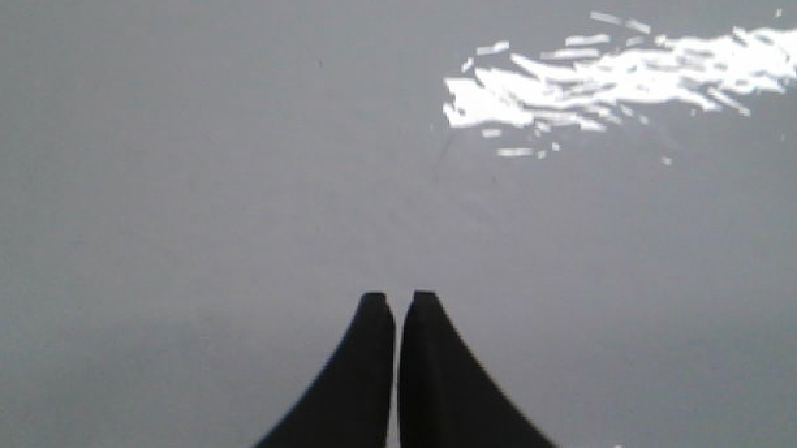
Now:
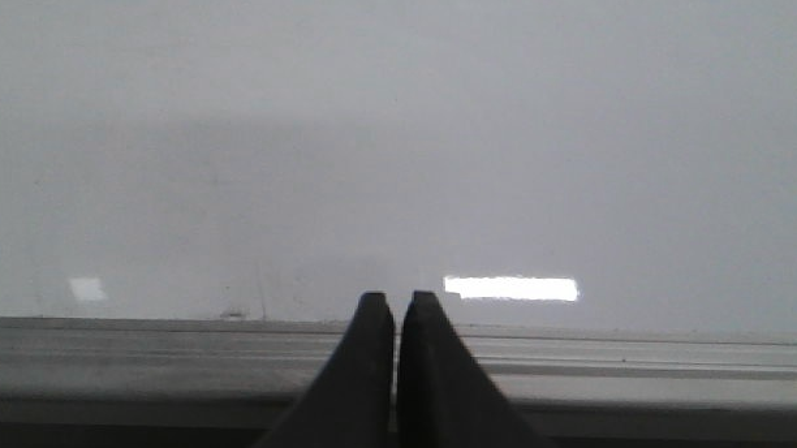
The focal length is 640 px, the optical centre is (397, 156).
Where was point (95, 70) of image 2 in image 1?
[135, 363]
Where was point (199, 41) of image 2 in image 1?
[223, 323]
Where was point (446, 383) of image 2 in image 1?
on the gripper
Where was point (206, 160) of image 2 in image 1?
[233, 436]
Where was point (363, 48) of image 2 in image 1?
hidden
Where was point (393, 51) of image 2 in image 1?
hidden
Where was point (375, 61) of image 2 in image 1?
hidden
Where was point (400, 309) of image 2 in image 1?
on the gripper
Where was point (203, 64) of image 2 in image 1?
[227, 344]
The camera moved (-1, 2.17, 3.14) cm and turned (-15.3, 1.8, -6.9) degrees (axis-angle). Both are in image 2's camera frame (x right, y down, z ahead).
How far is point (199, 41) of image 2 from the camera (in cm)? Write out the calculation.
Same point in image 1: (223, 323)
Lens distortion: small
With the camera's turn undone = (223, 323) rotated by (15.3, -1.8, 6.9) degrees = (198, 127)
Disparity in y = 127 - 41 = 86 px
Pixels from centre = 127 - 156 = -29 px
Depth = (focal length × move down - pixels from centre × move ahead) / disparity = (640 × 2.17 - (-29) × 3.14) / 86 = (1388.8 - (-91.06)) / 86 = 1479.86 / 86 = 17.2 cm
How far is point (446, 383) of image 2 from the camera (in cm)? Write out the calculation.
Same point in image 1: it moves with the camera, so can't triangulate
Depth ≈ 8.3 cm
